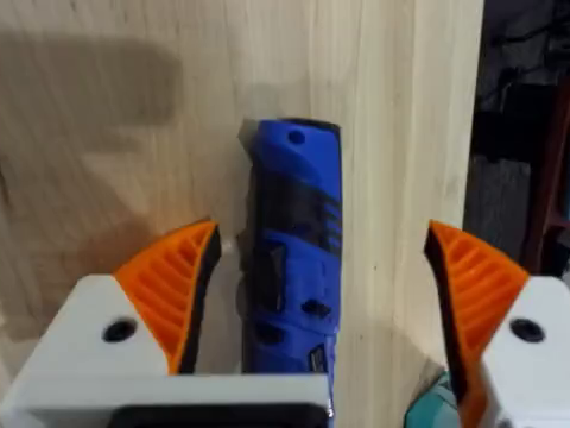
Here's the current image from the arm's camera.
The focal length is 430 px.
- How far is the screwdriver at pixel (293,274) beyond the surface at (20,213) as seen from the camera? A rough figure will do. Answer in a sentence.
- It's 58 mm deeper.
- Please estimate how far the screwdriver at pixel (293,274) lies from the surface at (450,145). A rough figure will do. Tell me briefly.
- Just about 192 mm.
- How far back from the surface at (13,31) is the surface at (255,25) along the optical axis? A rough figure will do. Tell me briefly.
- by 53 mm
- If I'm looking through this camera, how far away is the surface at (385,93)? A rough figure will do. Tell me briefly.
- Somewhere near 261 mm.
